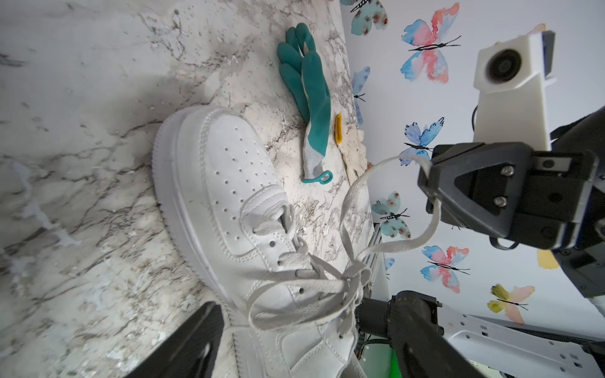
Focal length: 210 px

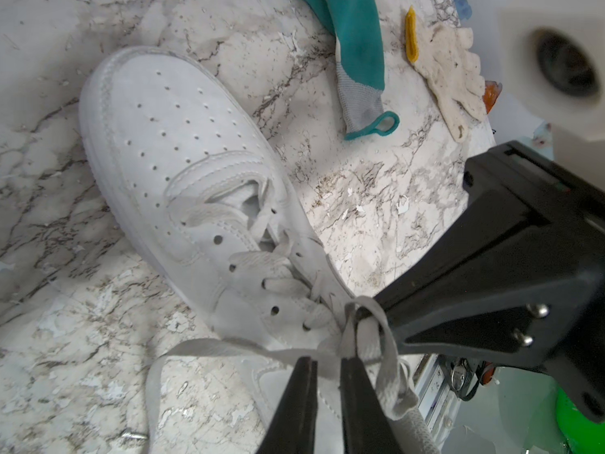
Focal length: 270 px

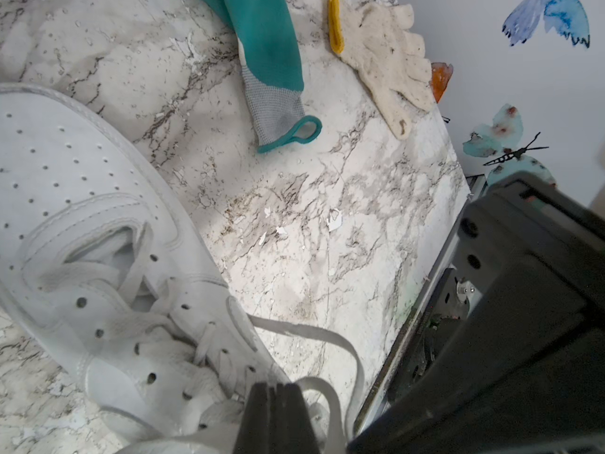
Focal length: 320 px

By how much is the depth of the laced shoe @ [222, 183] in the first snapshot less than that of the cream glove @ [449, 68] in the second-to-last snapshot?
9.8 inches

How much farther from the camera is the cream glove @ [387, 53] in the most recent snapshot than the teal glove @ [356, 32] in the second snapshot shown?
5.5 inches

